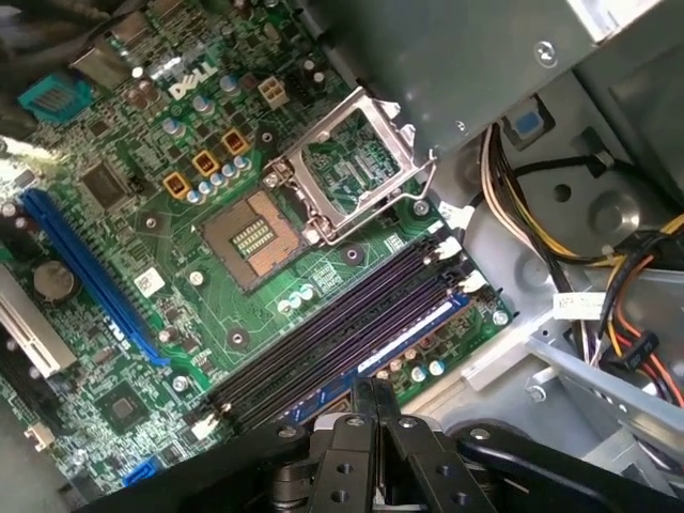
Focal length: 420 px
If I put my fingers on the left side of the open processor socket located at (251,238), from the camera's view, are they between the open processor socket located at (251,238) and the white latches located at (447,247)?
[A] no
[B] yes
A
Two claims: the white latches located at (447,247) is to the left of the open processor socket located at (251,238), or the white latches located at (447,247) is to the right of the open processor socket located at (251,238), from the camera's view. Which direction appears in the true claim: left or right?
[A] right
[B] left
A
